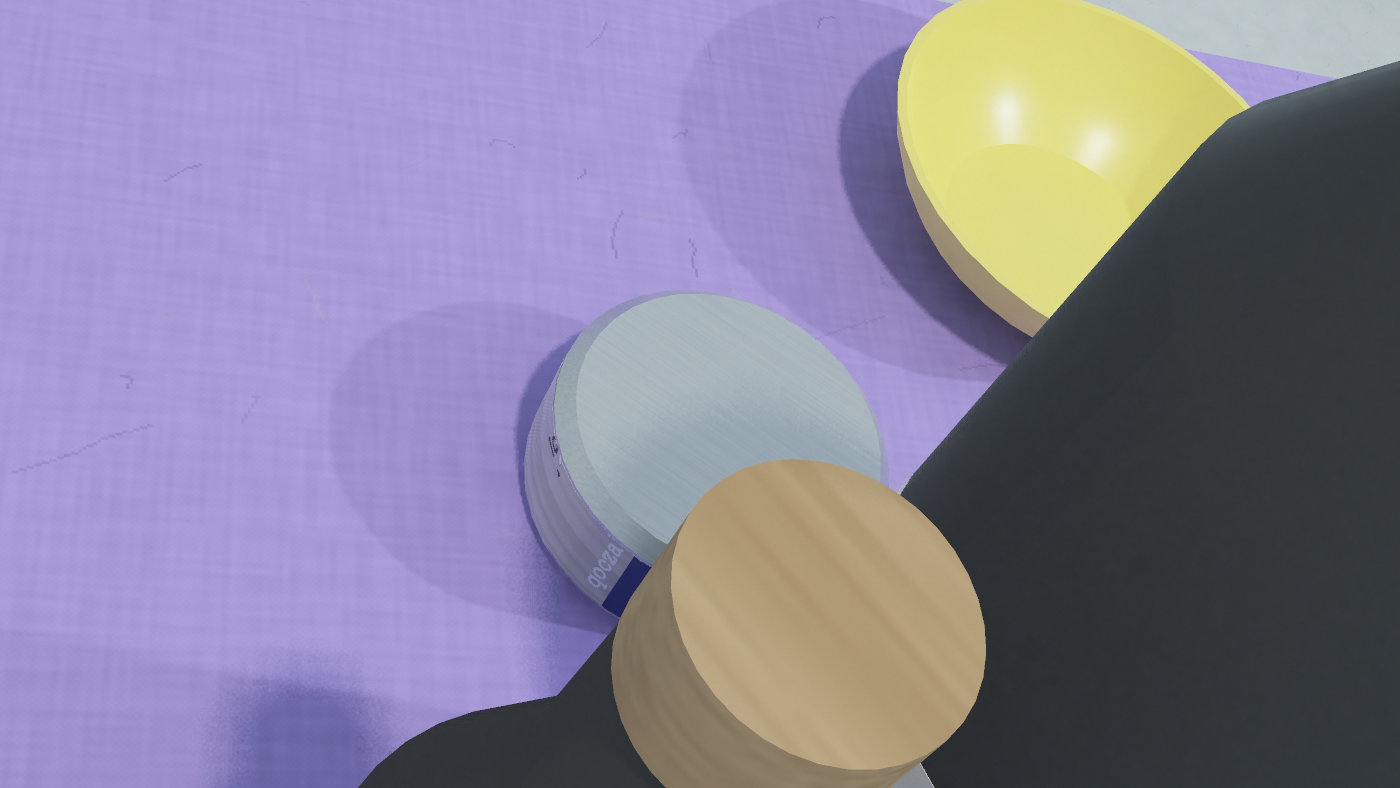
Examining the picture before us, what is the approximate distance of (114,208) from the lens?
427 millimetres

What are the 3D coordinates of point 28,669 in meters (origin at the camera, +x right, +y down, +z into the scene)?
(-0.138, 0.057, 0.359)

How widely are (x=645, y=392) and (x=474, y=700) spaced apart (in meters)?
0.081

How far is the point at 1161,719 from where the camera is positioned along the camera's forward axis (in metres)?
0.199

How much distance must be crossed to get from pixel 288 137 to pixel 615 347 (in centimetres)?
11.4

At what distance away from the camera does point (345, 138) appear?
464 millimetres

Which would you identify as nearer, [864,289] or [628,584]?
[628,584]

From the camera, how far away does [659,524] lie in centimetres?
38.9

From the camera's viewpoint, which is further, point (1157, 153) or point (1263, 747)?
point (1157, 153)

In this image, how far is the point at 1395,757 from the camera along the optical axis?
7.26 inches

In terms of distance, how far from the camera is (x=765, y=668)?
14.7cm

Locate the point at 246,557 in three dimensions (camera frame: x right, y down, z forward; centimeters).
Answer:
(-10.1, 3.7, 38.9)

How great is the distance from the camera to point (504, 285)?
1.496ft

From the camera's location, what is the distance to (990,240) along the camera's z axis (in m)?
0.523

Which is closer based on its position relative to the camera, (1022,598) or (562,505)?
(1022,598)

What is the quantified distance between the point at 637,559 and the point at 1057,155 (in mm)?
238

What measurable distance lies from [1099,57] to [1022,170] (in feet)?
0.148

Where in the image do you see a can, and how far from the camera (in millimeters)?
(678,427), 406 millimeters
